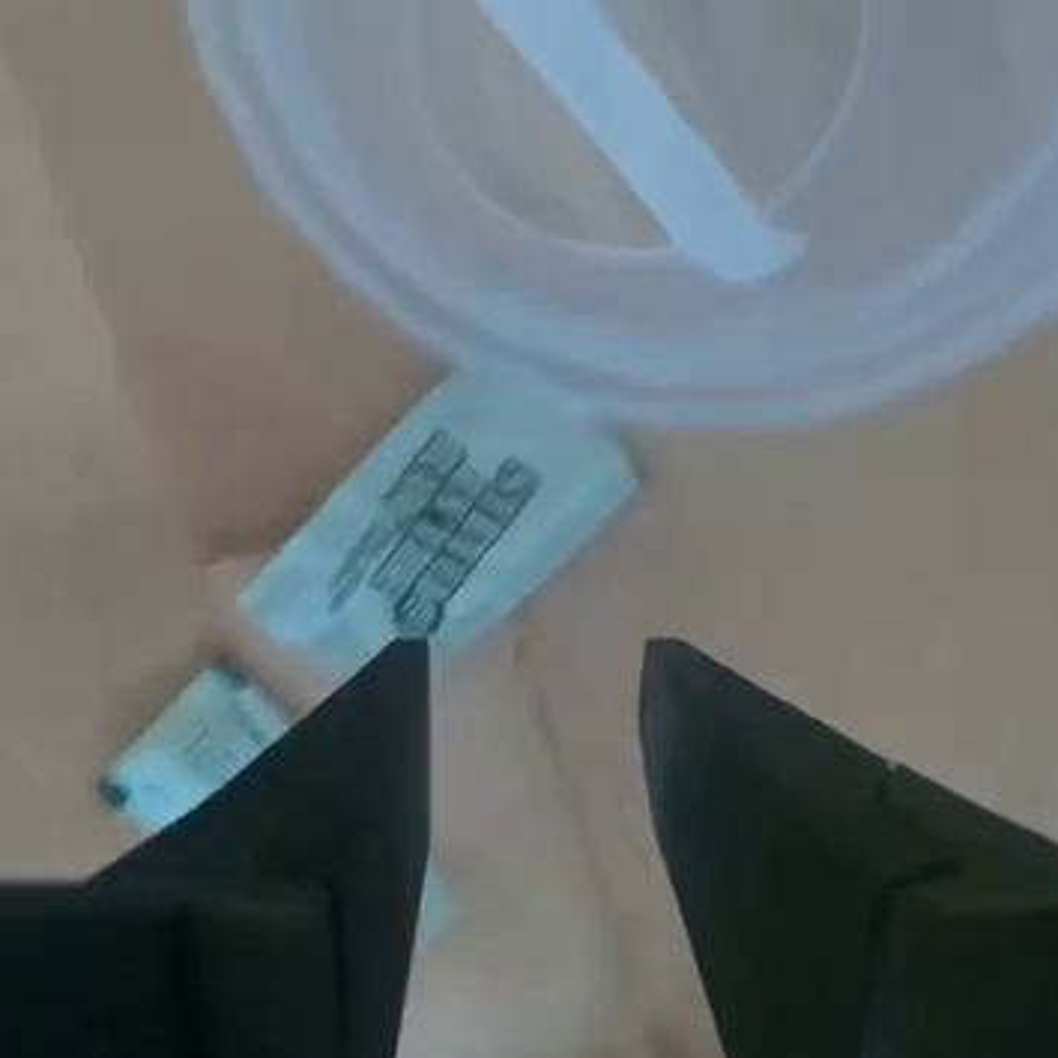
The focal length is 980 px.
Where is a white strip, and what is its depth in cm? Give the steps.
Position in the image: (617, 106)
Opposite edges: (607, 157), (670, 102)
Size in the image = √((670 - 607)² + (157 - 102)²) = 84 px
Physical size ≈ 1.2 cm
Depth = focal length × physical size / size in the image = 980 × 1.2 / 84 = 14.0 cm
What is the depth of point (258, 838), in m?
0.063
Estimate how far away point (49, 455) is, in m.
0.154
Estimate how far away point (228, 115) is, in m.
0.143
